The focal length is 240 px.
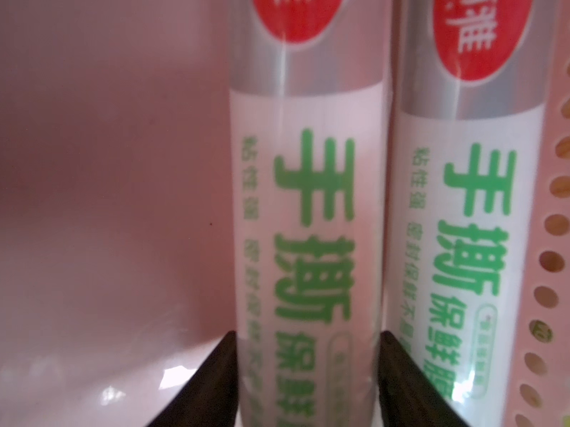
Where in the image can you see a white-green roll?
(304, 221)

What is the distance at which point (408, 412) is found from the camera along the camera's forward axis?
0.211 ft

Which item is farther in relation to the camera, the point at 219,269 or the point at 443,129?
the point at 219,269

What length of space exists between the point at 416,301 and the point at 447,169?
4.4cm

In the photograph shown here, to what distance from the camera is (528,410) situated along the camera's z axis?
9.4cm

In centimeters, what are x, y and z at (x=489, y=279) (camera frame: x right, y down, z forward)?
(6.7, 2.0, 7.4)

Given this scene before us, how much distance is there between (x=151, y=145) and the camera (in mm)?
89

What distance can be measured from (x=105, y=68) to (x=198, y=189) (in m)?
0.045

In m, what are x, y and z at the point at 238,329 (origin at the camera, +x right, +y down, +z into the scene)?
(-0.013, 0.032, 0.074)

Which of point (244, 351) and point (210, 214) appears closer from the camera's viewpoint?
point (244, 351)

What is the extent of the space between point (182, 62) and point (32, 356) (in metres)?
0.111

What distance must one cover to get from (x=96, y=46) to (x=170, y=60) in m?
0.021

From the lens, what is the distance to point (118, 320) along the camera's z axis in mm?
98

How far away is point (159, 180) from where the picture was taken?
0.301ft

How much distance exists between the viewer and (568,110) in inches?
2.89

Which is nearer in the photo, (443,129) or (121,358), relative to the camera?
(443,129)

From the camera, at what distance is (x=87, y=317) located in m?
0.096

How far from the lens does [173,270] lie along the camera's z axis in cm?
9.9
